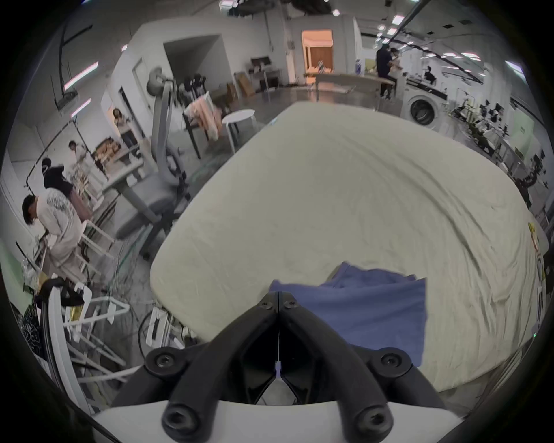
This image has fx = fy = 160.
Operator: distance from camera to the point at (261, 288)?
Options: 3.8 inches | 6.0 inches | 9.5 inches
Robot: 9.5 inches
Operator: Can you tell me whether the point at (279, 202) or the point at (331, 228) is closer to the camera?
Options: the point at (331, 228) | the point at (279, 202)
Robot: the point at (331, 228)
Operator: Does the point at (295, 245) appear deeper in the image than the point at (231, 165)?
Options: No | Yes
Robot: No
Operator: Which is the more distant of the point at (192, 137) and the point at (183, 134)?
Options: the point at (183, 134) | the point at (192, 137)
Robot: the point at (183, 134)
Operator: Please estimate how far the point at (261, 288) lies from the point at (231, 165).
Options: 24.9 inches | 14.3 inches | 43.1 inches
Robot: 14.3 inches
